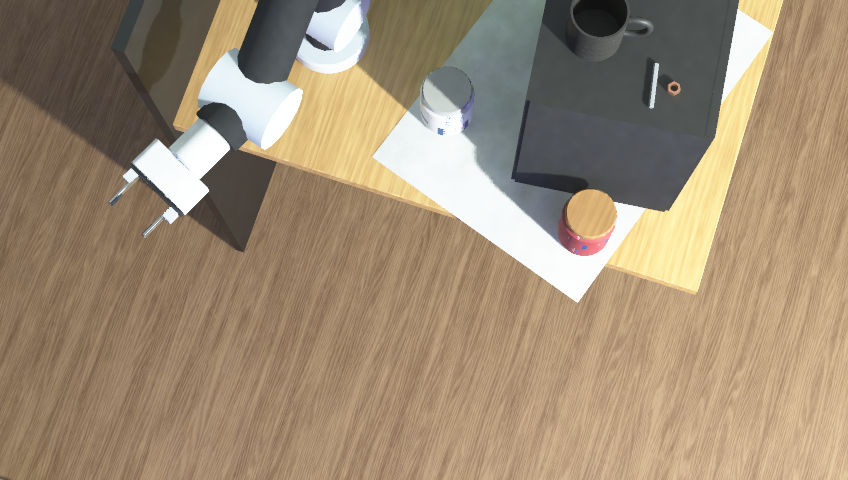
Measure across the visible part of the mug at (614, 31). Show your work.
Physical size: about 11.7 cm
Edges: (565, 31), (652, 31)
Size in the image = 652 - 565 = 87 px
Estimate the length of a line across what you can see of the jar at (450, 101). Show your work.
Physical size: about 8.3 cm
Edges: (420, 101), (473, 101)
Size in the image = 473 - 420 = 53 px
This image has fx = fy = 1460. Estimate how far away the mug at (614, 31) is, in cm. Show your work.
Distance from the camera = focal length * physical size / size in the image = 1460 * 11.7 / 87 = 196.3 cm
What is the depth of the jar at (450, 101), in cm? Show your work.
Distance from the camera = focal length * physical size / size in the image = 1460 * 8.3 / 53 = 228.6 cm
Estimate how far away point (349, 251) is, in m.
3.31
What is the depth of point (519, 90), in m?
2.42
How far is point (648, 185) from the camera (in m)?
2.24
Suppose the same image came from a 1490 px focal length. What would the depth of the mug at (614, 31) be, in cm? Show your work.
Distance from the camera = focal length * physical size / size in the image = 1490 * 11.7 / 87 = 200.4 cm
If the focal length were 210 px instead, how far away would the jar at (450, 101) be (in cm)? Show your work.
Distance from the camera = focal length * physical size / size in the image = 210 * 8.3 / 53 = 32.9 cm
